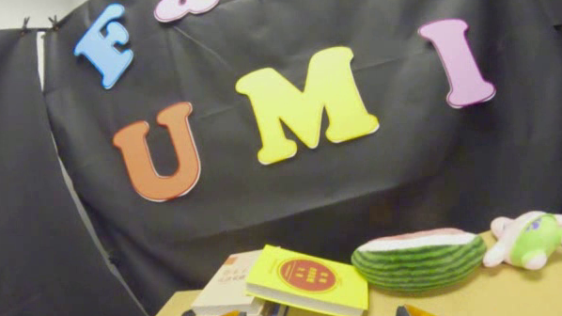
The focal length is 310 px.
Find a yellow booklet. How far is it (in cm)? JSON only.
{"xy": [311, 283], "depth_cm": 64.6}
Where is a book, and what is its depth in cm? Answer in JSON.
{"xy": [223, 297], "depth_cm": 62.6}
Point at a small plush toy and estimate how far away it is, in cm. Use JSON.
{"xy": [532, 233], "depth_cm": 53.6}
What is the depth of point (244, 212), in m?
0.931
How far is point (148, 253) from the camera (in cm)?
102.4
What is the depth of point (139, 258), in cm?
103.8
